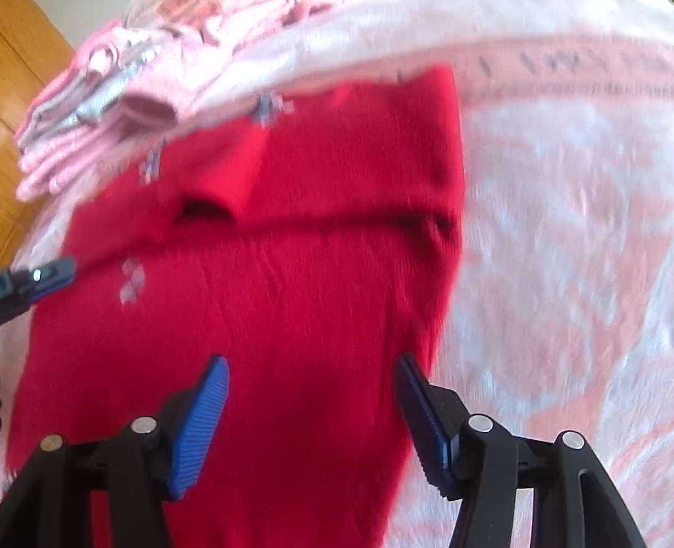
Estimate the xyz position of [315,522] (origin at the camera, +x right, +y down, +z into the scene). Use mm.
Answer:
(-7, 106, 114)

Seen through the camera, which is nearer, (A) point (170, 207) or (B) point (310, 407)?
(B) point (310, 407)

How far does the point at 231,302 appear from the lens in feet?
0.624

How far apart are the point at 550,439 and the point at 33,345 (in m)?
0.462

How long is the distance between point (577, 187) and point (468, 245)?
0.081 meters

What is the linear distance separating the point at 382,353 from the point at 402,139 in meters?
0.133

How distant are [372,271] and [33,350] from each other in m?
0.382

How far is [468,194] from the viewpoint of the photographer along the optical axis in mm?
179

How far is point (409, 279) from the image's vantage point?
0.161m

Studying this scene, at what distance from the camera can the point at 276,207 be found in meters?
0.213

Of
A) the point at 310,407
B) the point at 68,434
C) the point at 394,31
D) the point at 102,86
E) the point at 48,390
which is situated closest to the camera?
the point at 310,407

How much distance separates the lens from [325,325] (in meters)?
0.164

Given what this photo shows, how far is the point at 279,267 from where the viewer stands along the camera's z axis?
19.2 cm

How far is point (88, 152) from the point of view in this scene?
0.483 meters

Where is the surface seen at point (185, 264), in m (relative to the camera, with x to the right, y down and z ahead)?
(-0.107, -0.007, 0.221)

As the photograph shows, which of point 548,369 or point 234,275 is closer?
point 548,369

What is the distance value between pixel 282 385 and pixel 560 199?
0.179 meters

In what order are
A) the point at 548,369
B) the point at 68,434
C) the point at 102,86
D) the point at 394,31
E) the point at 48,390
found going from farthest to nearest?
the point at 102,86 > the point at 394,31 > the point at 48,390 > the point at 68,434 > the point at 548,369

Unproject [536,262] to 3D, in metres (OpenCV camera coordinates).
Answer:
(0.099, -0.005, 0.144)

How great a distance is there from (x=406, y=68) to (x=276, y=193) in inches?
7.45

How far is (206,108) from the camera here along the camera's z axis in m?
0.389

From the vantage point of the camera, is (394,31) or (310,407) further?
(394,31)

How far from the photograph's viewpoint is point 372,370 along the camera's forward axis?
0.476 feet
